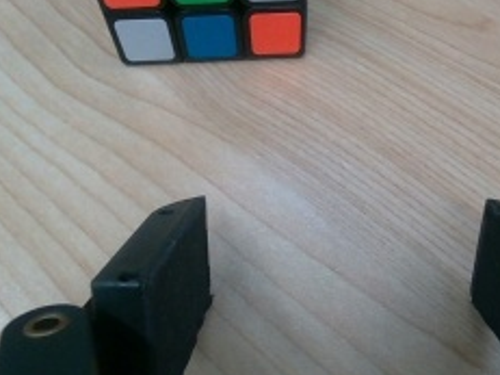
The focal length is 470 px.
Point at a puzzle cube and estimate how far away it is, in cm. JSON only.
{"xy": [195, 5], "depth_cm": 12.6}
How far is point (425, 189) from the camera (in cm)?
12.2
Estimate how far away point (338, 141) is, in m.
0.129
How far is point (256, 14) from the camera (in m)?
0.129
